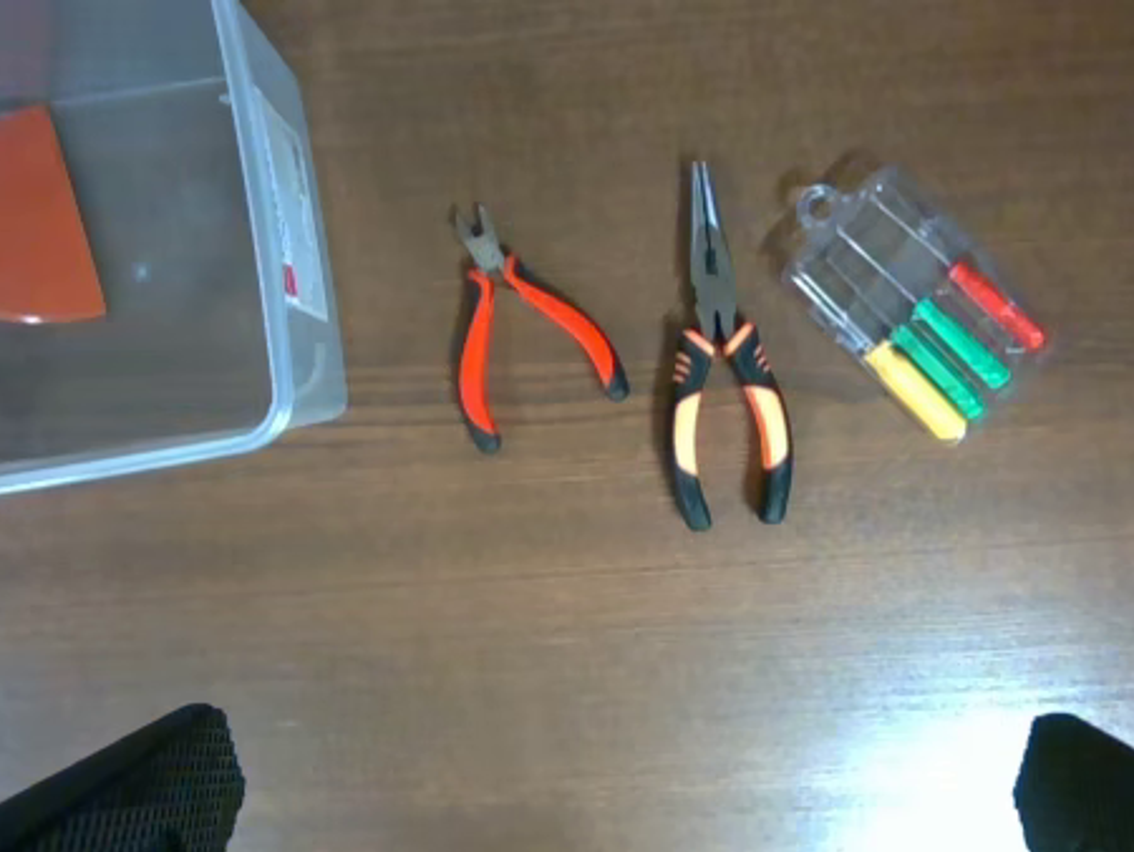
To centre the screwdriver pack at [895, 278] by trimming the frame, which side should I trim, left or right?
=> left
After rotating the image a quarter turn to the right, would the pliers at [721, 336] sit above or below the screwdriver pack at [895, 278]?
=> above
